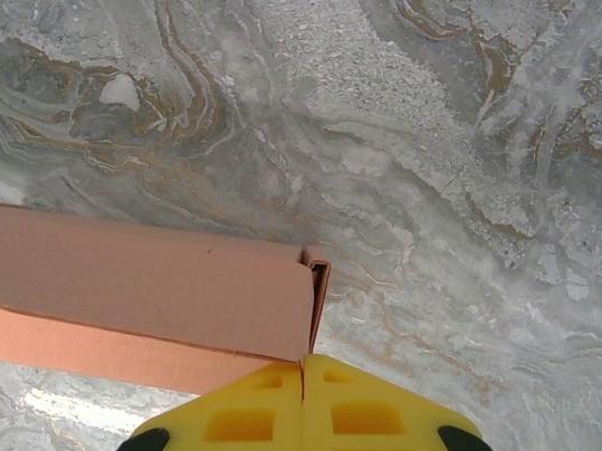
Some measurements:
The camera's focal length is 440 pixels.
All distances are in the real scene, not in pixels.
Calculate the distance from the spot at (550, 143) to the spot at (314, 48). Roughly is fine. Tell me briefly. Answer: Just about 133 mm.
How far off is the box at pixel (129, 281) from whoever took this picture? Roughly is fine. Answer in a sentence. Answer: Its depth is about 105 mm.
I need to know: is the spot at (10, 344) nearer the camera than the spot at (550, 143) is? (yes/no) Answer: yes
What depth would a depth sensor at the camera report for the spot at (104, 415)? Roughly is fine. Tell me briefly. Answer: Looks like 220 mm.
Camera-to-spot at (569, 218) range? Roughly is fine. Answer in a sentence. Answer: It's 225 mm away.
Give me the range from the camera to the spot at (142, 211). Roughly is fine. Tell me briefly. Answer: Estimated at 224 mm.
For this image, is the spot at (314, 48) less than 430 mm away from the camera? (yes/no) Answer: yes
